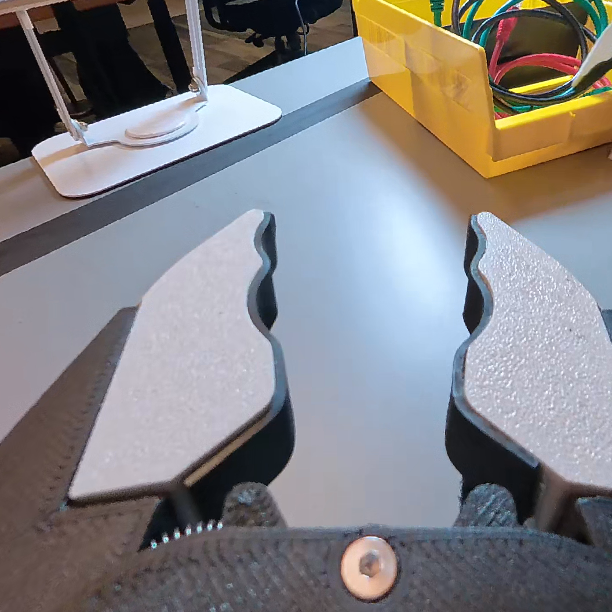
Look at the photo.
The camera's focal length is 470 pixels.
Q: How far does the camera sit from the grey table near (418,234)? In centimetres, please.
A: About 31 centimeters
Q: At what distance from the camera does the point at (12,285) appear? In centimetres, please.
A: About 35 centimeters
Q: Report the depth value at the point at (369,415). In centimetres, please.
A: About 22 centimeters
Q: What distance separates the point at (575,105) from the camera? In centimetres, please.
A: About 29 centimeters
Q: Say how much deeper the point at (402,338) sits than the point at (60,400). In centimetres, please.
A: About 17 centimeters
